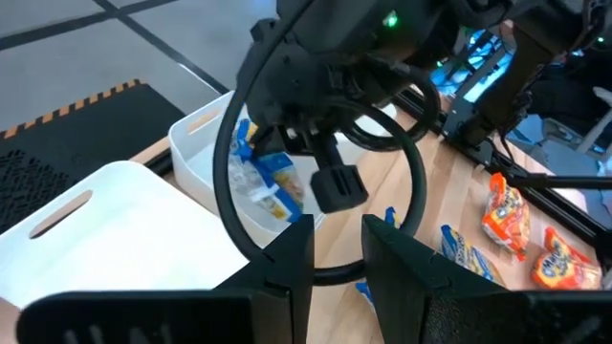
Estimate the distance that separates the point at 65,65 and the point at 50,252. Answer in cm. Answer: 159.0 centimetres
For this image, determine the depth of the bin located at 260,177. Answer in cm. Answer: 32.7 centimetres
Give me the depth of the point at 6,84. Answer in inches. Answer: 50.1 inches
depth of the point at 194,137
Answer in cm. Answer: 39.3 centimetres
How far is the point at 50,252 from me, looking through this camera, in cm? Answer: 27.8 centimetres
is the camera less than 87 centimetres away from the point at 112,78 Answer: Nope
